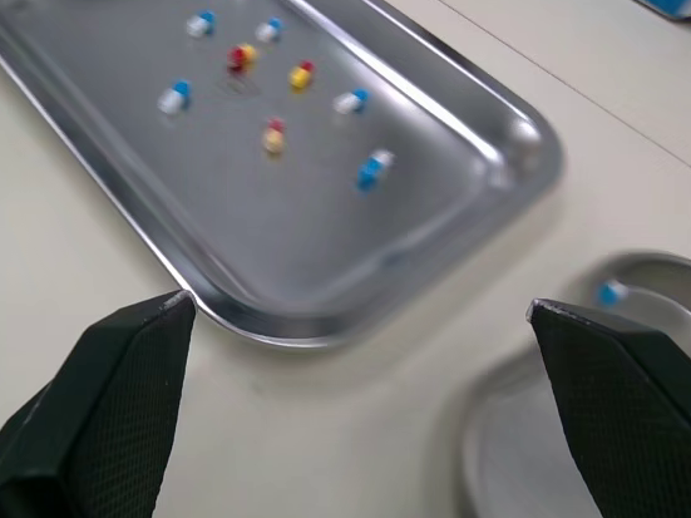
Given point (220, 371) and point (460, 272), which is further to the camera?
point (460, 272)

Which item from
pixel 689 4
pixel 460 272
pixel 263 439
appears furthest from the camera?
pixel 689 4

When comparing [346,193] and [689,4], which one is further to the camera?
[689,4]

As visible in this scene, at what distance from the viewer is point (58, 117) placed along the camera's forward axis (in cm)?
20.5

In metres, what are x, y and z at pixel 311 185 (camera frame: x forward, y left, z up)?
(0.242, 0.017, 0.036)

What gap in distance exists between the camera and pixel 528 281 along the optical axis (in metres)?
0.231

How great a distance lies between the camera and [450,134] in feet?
0.955

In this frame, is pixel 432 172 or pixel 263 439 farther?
pixel 432 172

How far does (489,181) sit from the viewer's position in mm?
274

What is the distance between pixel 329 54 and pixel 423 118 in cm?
7.5

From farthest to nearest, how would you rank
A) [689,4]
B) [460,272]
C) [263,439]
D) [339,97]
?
[689,4], [339,97], [460,272], [263,439]

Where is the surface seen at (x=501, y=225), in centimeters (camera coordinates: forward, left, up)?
(22.3, -7.0, 1.5)

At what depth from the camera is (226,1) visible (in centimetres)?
32.3

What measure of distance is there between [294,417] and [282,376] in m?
0.015

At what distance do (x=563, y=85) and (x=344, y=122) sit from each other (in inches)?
7.38

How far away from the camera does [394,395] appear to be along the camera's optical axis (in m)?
0.180

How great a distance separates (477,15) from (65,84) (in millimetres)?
308

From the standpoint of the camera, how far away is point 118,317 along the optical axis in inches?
2.98

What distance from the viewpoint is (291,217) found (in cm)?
22.6

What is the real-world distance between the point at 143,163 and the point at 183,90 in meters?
0.058

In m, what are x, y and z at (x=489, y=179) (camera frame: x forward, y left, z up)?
(0.275, -0.079, 0.043)

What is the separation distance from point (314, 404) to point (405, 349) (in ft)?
0.142

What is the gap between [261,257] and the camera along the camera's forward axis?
0.207 meters
